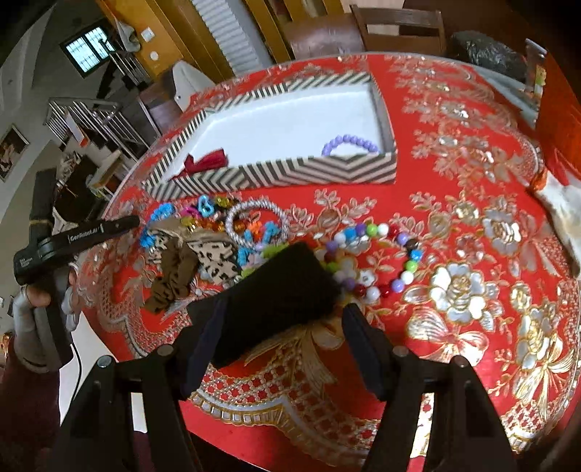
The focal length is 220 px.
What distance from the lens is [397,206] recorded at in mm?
170

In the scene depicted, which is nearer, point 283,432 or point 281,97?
point 283,432

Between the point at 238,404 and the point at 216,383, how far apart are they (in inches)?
1.02

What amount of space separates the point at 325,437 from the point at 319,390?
1.43 inches

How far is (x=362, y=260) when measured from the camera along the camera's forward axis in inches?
6.29

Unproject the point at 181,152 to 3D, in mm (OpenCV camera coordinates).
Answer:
(-176, -170, 340)

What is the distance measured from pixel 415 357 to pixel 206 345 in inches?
3.45

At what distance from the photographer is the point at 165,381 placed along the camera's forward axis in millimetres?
57

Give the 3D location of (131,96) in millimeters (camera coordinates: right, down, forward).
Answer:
(-2350, -2412, 2290)

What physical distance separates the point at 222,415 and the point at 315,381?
0.264 feet

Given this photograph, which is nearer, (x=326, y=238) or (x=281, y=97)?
(x=326, y=238)

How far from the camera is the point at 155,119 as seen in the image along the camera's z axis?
98.2 centimetres

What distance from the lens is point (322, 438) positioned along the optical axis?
0.106 meters

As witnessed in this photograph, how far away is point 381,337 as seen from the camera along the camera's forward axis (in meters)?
0.082

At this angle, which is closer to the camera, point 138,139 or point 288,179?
point 288,179

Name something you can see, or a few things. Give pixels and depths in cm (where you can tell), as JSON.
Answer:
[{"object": "black pouch", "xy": [283, 286], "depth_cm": 14.2}, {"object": "multicoloured bead necklace", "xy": [377, 254]}]

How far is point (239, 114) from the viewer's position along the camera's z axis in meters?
0.366

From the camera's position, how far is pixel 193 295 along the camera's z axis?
7.81 inches
